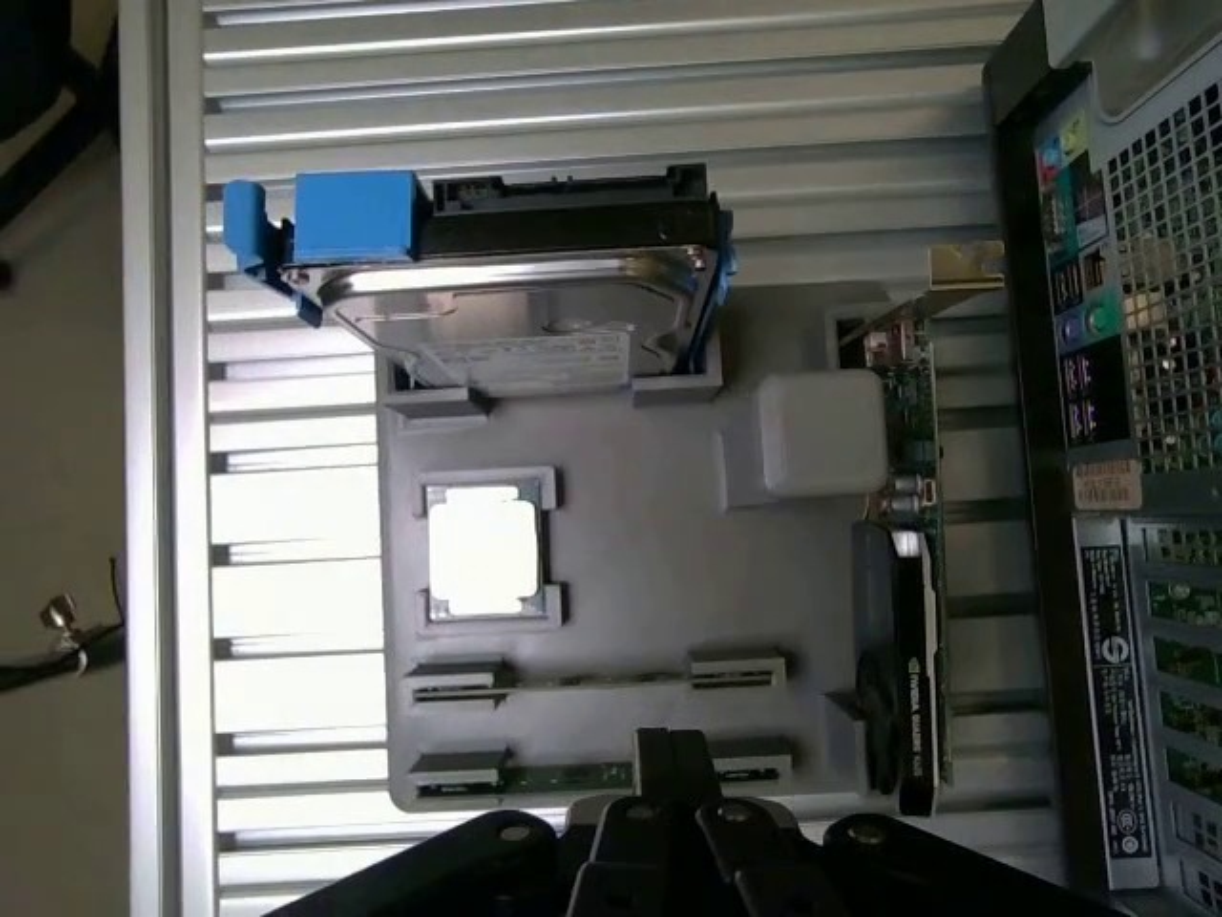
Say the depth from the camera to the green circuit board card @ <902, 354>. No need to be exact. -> 0.24 meters, roughly.
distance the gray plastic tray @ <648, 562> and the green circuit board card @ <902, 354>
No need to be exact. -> About 0.13 meters.
